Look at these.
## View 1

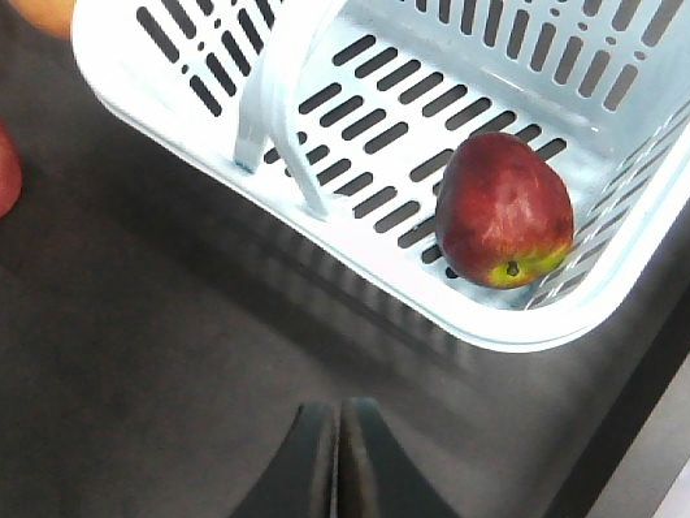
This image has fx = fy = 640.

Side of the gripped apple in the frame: right.
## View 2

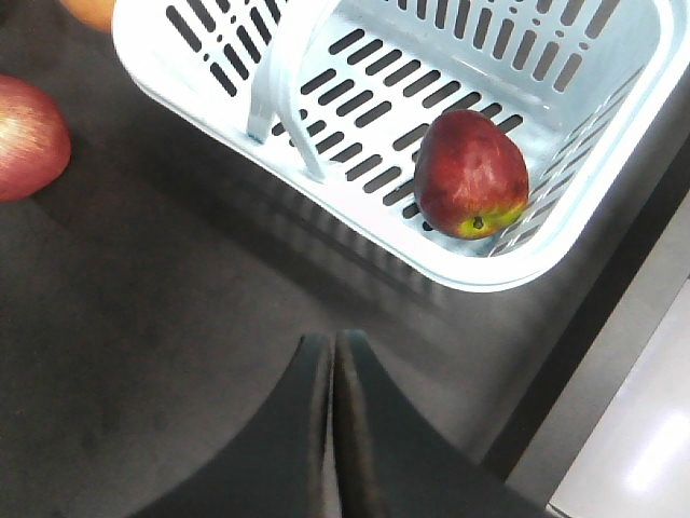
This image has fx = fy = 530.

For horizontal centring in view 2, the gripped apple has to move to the left.
